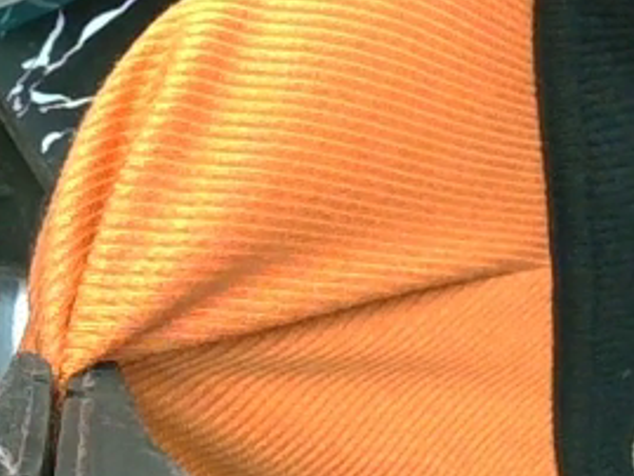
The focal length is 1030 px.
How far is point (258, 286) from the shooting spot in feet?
0.47

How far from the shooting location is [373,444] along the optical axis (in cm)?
15.6

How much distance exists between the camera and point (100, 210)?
13.8 centimetres

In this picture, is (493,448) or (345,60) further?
(493,448)

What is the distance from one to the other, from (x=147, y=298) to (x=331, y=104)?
0.123 ft

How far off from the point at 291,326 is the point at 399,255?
0.063 ft

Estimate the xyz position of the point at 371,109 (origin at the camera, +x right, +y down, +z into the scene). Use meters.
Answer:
(0.007, -0.018, 0.149)

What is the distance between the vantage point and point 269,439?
0.486 feet

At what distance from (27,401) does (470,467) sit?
0.253ft

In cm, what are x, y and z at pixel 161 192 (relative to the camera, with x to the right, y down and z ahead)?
(-2.1, -0.6, 13.8)

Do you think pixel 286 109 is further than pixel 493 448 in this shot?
No

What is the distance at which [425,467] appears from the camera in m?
0.16

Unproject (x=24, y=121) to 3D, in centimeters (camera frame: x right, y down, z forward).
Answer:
(-13.0, -5.2, 44.1)

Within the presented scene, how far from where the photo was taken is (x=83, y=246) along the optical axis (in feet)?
0.45

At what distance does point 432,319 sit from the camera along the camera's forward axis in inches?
6.35

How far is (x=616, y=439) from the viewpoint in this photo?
176 millimetres

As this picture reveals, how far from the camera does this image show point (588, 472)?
17.4cm

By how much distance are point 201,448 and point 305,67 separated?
0.181 feet

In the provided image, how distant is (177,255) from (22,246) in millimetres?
132

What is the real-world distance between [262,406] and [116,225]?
0.03 m
